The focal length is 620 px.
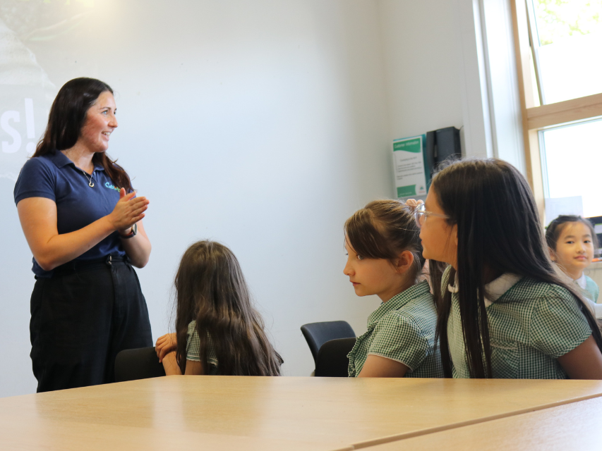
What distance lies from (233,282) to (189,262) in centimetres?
16

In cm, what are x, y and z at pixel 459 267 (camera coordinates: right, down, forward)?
(33, 9, 128)

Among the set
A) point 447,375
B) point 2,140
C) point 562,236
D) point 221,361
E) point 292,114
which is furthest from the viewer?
point 292,114

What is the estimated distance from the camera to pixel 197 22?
3681mm

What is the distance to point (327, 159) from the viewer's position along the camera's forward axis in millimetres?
4320

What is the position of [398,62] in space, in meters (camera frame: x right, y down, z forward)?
(0.73, -1.23, 4.69)

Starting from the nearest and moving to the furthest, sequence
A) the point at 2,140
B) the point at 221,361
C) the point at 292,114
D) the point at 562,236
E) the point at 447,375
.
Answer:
1. the point at 447,375
2. the point at 221,361
3. the point at 2,140
4. the point at 562,236
5. the point at 292,114

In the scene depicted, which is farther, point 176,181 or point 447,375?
point 176,181

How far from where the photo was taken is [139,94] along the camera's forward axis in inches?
133

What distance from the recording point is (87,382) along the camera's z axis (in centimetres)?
193

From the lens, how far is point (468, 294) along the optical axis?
49.3 inches

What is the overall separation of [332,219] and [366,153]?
619mm

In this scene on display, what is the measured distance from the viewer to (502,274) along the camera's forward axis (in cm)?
128

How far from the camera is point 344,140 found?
4.44 m

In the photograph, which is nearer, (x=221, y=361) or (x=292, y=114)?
(x=221, y=361)

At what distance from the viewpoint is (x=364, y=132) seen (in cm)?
459

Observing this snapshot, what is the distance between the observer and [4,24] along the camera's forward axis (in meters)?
2.90

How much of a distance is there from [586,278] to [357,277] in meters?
2.11

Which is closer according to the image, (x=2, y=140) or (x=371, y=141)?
(x=2, y=140)

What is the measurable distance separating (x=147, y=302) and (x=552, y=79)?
3.04 meters

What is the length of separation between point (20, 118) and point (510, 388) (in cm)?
271

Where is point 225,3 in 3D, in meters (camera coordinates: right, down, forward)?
(-0.47, -1.37, 3.82)

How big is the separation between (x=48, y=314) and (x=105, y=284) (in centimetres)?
20
